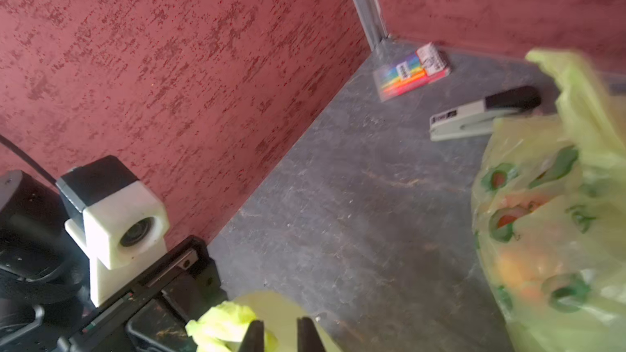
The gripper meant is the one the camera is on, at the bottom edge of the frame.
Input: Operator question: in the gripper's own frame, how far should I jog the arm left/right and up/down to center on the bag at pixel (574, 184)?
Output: Right 258 mm, down 22 mm
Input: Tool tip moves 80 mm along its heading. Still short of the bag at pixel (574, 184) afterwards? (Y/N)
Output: Y
